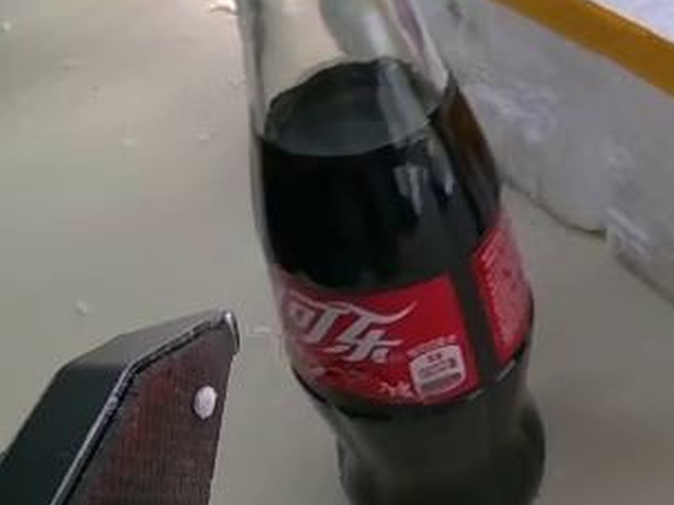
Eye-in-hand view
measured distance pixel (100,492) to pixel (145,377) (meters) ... 0.013
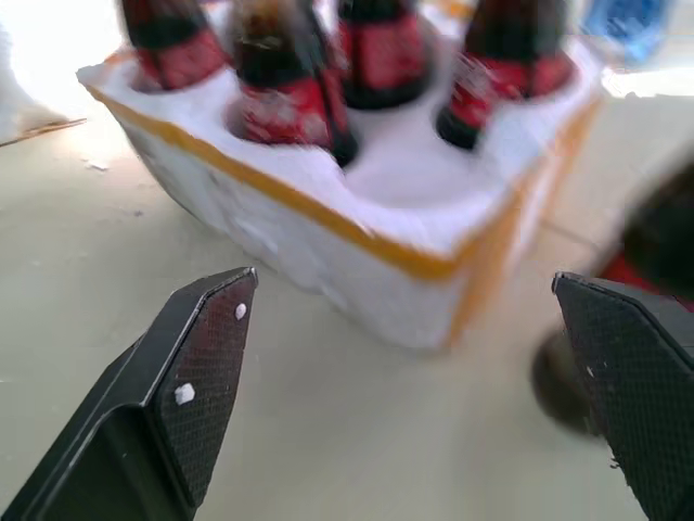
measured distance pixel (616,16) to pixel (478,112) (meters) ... 0.283
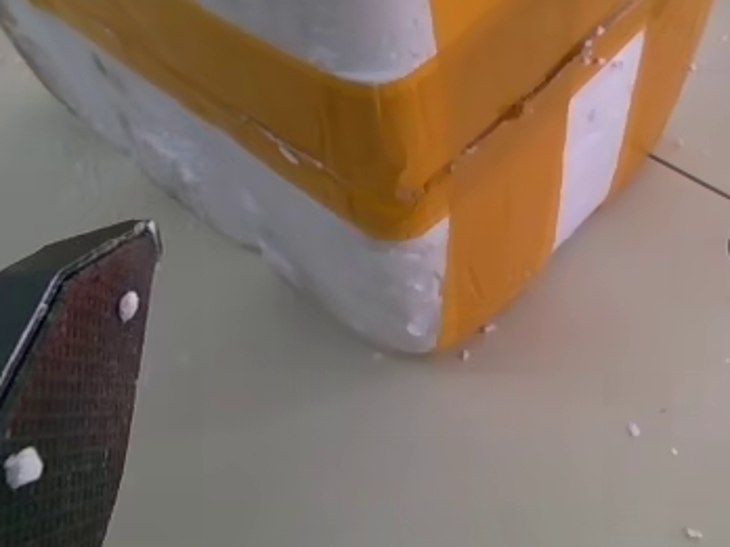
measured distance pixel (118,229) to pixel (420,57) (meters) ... 0.071
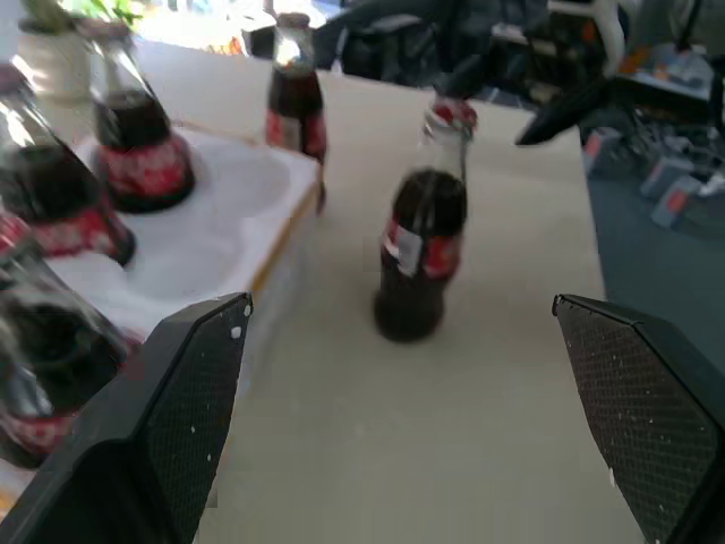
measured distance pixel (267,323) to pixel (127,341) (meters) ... 0.123
